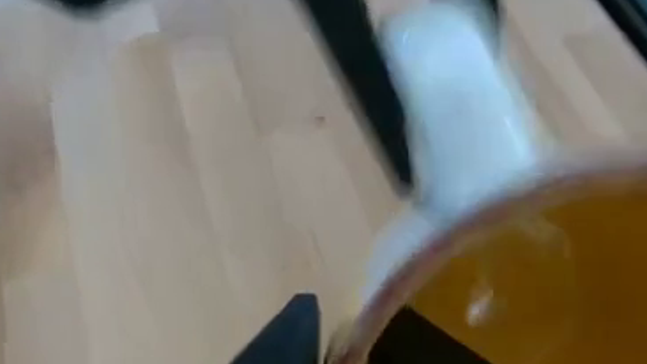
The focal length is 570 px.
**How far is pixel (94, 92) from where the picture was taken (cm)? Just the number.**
41.8

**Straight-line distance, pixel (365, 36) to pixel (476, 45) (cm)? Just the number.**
2.3

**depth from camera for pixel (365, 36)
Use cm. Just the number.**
12.1

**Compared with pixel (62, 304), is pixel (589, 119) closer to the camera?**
No.

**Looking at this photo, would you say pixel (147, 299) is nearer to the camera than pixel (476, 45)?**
No.

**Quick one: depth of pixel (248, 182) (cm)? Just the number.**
37.9

